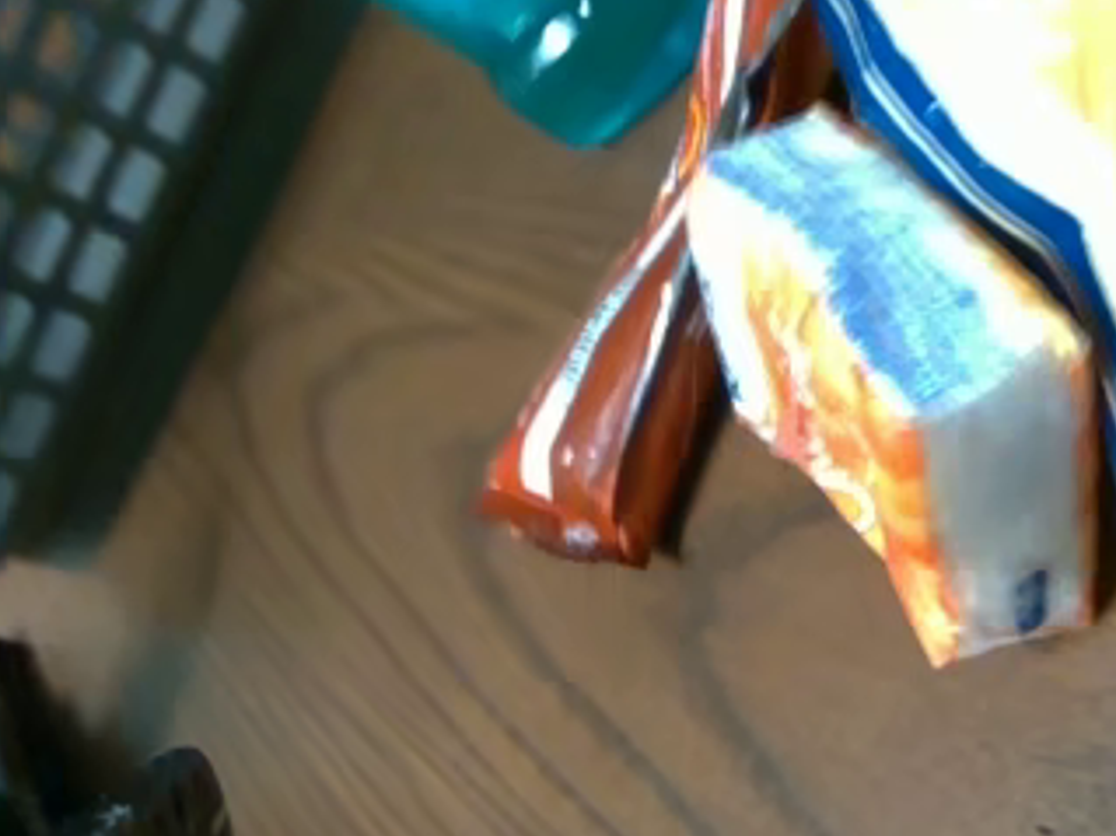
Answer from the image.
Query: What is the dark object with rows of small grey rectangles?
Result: It looks like a keyboard.
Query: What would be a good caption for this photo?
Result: A blurry view of a wooden surface with a keyboard and some colourful packaged items.
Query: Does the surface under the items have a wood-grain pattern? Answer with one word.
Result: Yes
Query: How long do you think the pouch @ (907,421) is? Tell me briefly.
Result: At its longest, the pouch @ (907,421) measures roughly 82 mm.
